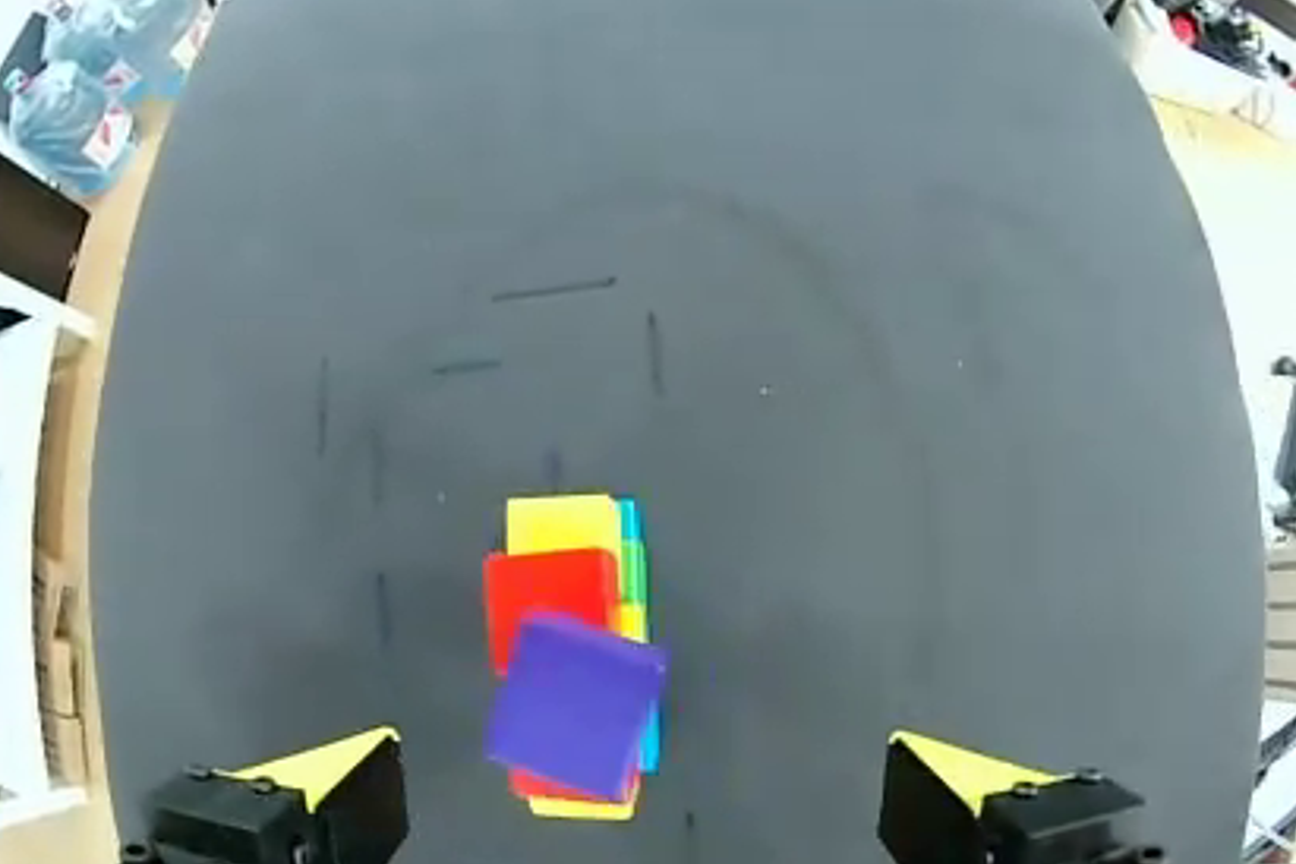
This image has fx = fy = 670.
Planning a pinch grasp: is the purple cube narrower than the 7 cm finger gap? Write 1 for yes and 0 for no.
=> 1
What's the distance to the purple cube from the camera position? [centimeters]
=> 14 cm
